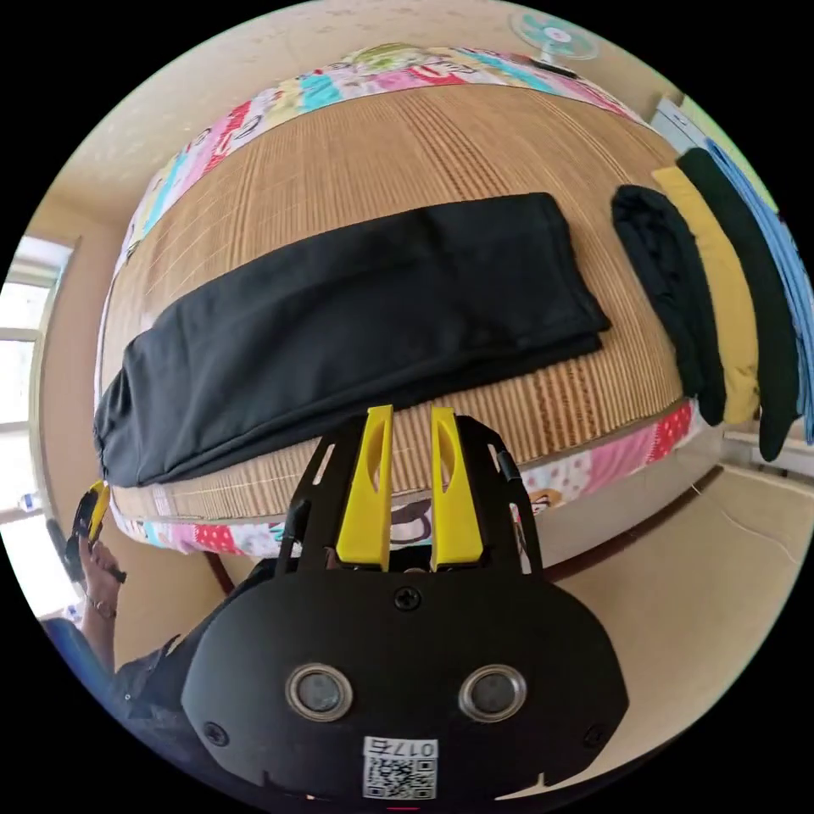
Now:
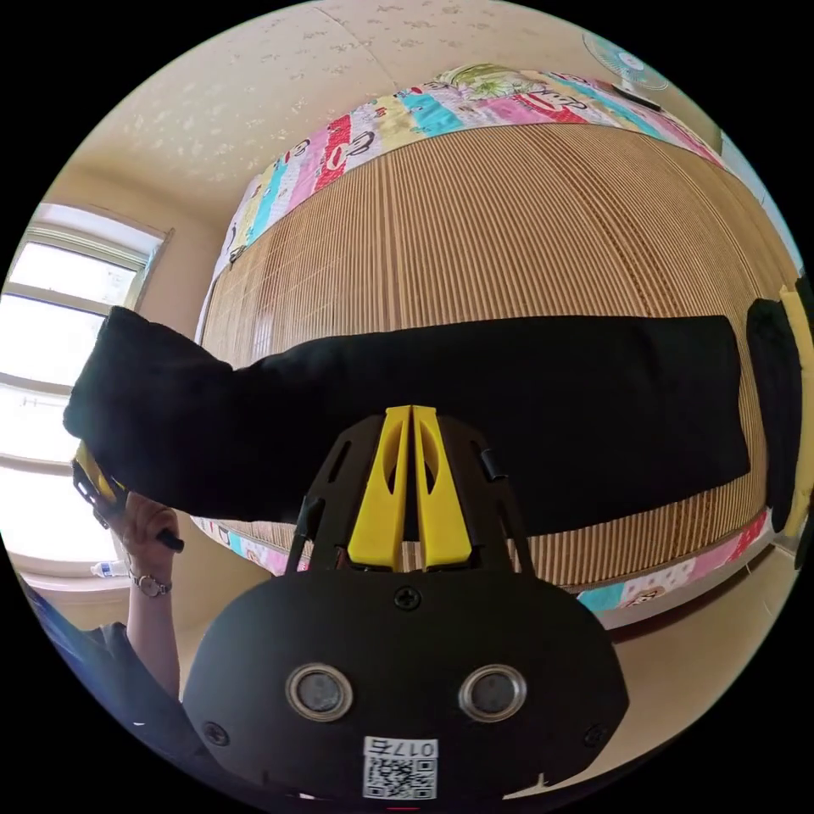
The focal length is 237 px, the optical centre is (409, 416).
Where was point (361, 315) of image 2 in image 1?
[215, 275]
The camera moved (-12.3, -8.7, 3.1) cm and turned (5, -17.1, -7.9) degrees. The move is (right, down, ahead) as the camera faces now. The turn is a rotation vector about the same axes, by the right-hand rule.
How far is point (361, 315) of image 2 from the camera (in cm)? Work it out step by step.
Match in image 1: (215, 275)
Lens distortion: too large to triangulate
Estimated depth ≈ 35.2 cm
